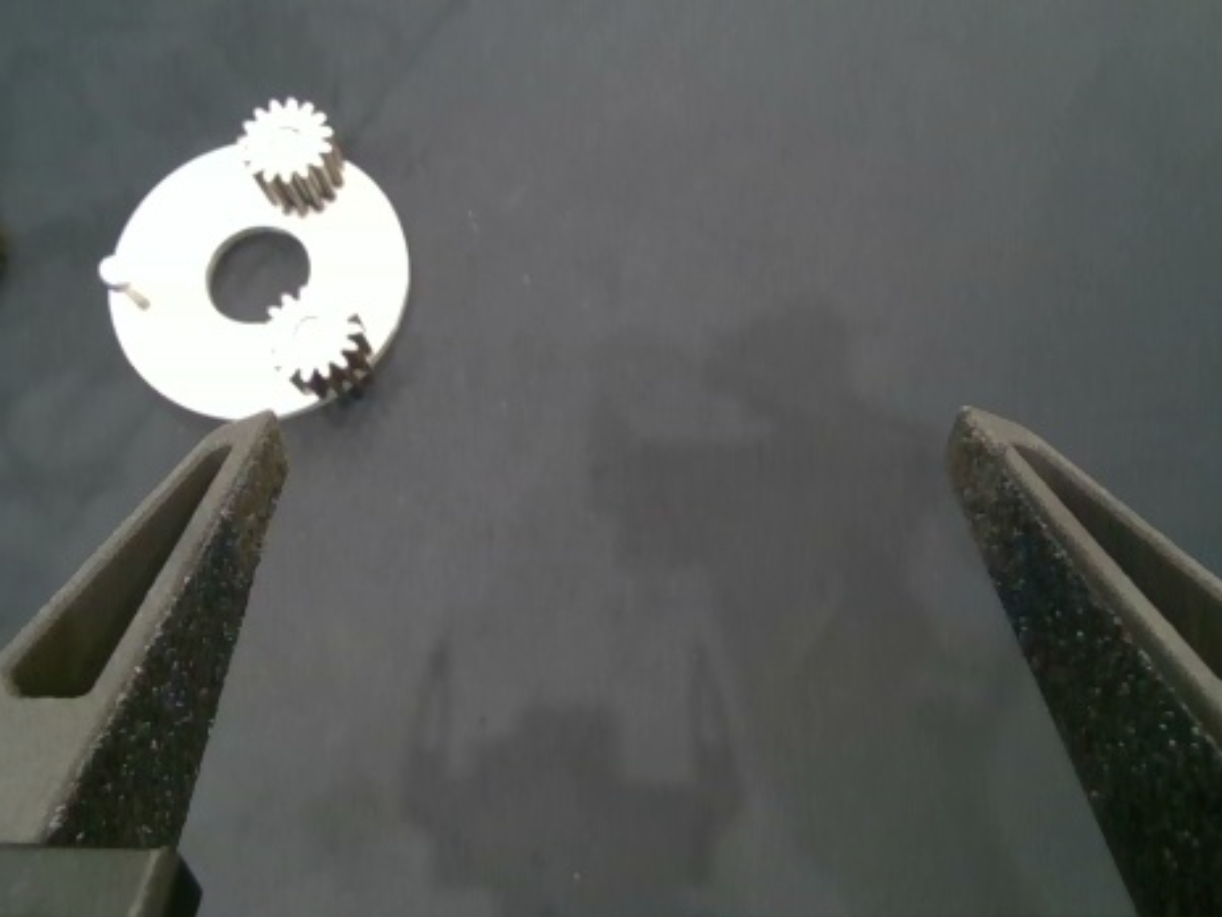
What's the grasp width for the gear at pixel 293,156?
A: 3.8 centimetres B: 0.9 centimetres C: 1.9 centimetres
A

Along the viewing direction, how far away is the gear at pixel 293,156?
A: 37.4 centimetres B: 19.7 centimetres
A

